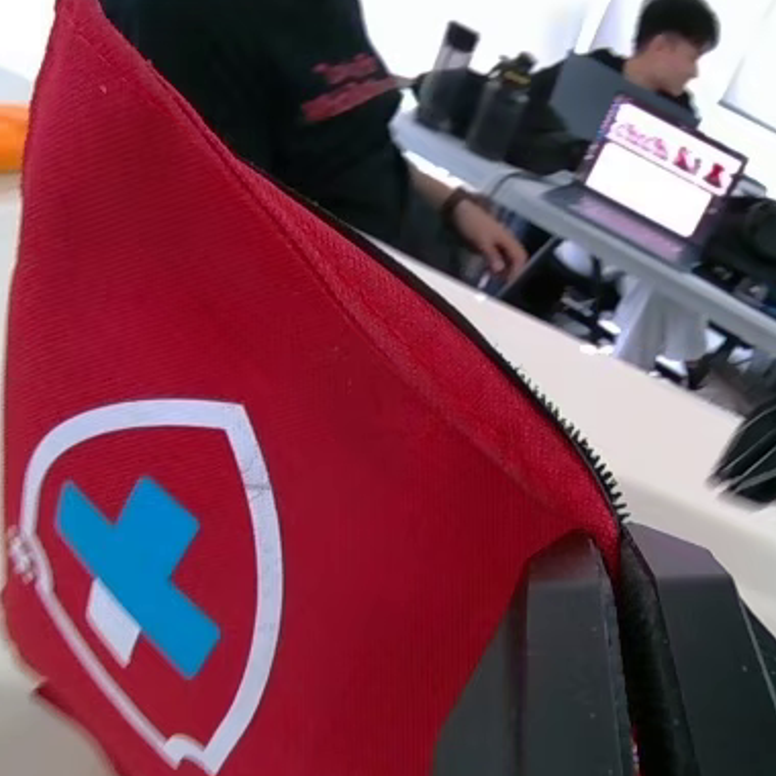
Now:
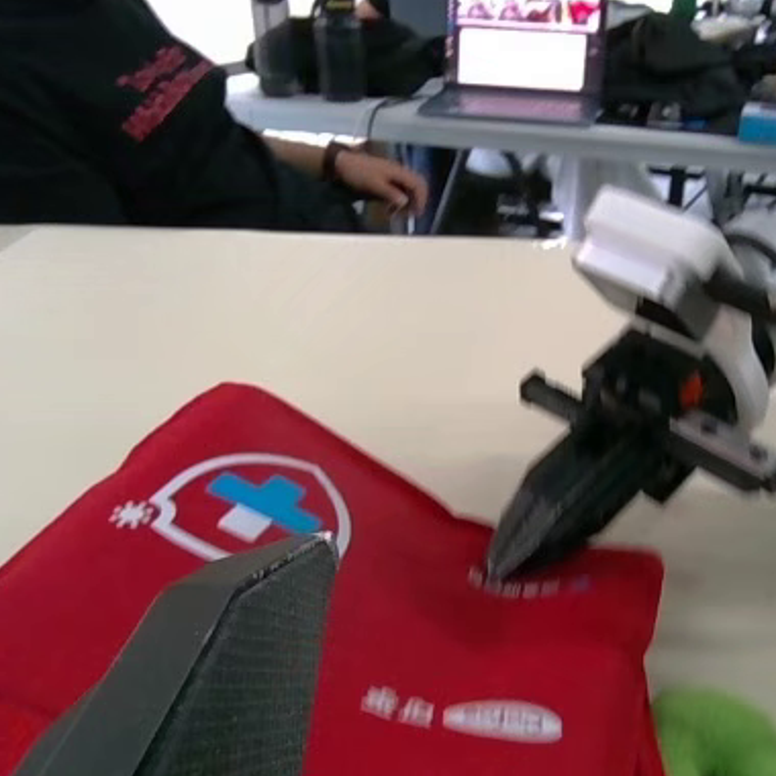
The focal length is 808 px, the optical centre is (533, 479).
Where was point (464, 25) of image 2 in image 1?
[611, 140]
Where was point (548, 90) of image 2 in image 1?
[660, 226]
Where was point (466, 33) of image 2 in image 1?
[610, 147]
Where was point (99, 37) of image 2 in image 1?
[316, 24]
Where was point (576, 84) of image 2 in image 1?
[686, 231]
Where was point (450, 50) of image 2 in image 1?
[590, 154]
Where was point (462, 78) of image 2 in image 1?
[590, 182]
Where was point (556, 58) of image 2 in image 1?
[678, 202]
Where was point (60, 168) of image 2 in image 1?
[235, 116]
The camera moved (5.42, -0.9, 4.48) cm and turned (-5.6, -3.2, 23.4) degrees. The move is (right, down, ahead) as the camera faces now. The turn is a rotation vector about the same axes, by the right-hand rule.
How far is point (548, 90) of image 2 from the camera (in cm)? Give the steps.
In image 1: (660, 226)
Lens distortion: small
Corrected for the turn = (660, 226) rotated by (5.6, 3.2, -23.4) degrees = (578, 95)
Parallax in x = 578 − 548 = 30 px
Pixels from centre = 578 − 533 = 45 px
Depth = (focal length × move right − pixels from centre × move ahead) / parallax = (808 × 5.42 − 45 × 4.48) / 30 = (4379.36 − 201.6) / 30 = 4177.76 / 30 = 139.3 cm
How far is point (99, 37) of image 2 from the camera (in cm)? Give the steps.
In image 1: (316, 24)
Lens distortion: too large to triangulate
Estimated depth ≈ 83.2 cm
